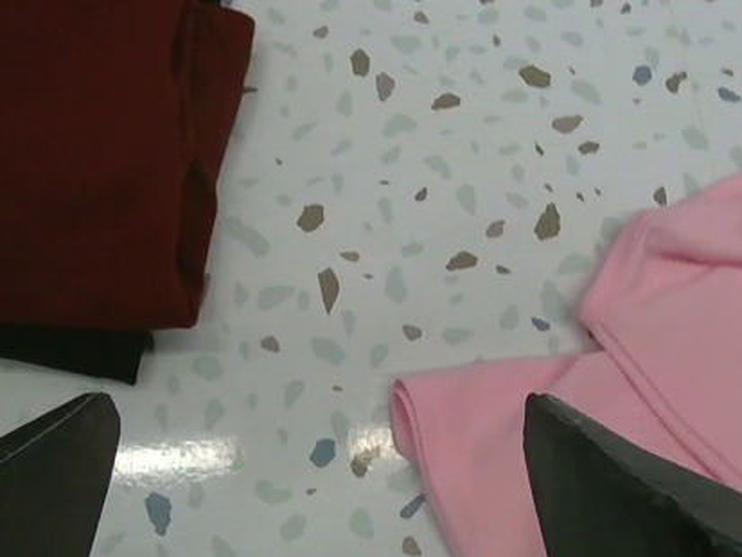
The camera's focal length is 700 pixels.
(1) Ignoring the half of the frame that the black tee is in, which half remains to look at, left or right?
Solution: right
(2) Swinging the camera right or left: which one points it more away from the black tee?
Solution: right
